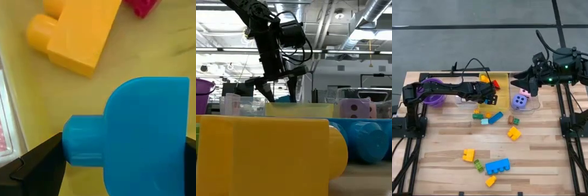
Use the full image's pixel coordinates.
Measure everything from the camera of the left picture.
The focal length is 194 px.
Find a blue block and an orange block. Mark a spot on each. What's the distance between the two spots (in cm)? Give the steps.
Blue block: at (145, 143), depth ≈ 8.6 cm
Orange block: at (74, 30), depth ≈ 13.8 cm
Offset in the image plane ≈ 8.2 cm
Depth offset = 13.8 − 8.6 = 5.2 cm
Distance = √(offset in the image plane² + depth offset²) = √(8.2² + 5.2²) = 9.7 cm
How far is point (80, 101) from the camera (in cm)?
17.1
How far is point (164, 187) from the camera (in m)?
0.088
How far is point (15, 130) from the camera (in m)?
0.139
